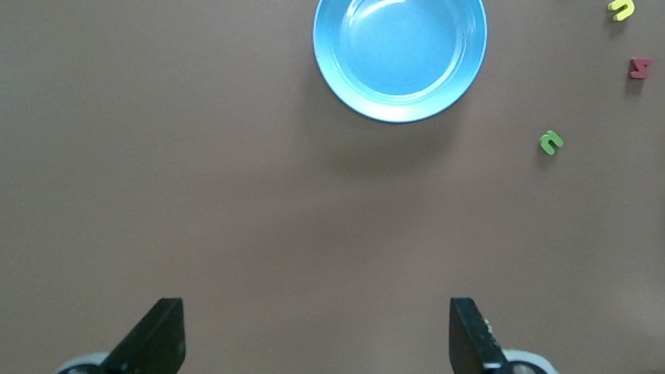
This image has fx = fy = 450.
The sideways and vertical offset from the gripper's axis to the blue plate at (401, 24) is 7.4cm right and 16.1cm up.
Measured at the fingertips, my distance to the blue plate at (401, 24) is 41.4cm.
